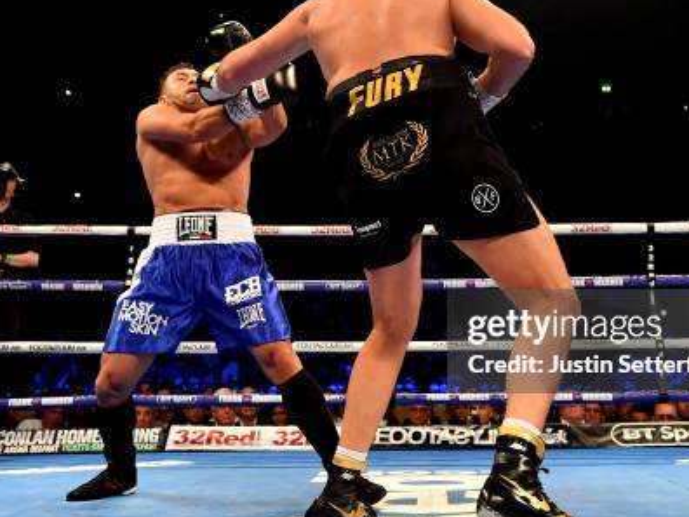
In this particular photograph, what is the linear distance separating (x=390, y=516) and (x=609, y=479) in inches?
42.2

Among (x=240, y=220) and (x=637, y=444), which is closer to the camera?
(x=240, y=220)

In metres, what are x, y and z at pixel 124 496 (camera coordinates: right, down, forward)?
(-0.66, 0.71, 2.33)

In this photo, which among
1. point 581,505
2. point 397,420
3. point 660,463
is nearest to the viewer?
point 581,505

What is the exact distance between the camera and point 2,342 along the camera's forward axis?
4.06 m

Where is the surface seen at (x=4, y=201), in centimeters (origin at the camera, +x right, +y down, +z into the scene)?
(-196, -33, 440)

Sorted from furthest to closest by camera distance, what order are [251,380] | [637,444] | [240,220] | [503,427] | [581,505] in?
[251,380] > [637,444] > [240,220] > [581,505] > [503,427]

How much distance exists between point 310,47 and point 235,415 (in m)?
4.10

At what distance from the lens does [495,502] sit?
54.7 inches

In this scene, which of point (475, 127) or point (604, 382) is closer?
point (475, 127)

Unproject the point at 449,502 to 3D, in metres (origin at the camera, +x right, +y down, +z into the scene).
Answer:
(0.28, 0.64, 2.05)

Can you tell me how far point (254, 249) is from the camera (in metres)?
2.46

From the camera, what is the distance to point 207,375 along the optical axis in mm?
9351

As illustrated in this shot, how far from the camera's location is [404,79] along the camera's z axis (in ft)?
5.22

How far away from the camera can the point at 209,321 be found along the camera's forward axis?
7.90 feet

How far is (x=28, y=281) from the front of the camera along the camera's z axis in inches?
151

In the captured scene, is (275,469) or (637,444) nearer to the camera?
(275,469)

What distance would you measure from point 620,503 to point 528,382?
0.72 m

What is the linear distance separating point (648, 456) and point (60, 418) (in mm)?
3543

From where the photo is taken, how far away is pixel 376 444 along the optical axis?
13.3 feet

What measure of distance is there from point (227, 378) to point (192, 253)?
6.69 metres

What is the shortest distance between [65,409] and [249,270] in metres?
3.81

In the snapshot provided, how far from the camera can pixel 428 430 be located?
4.03 meters
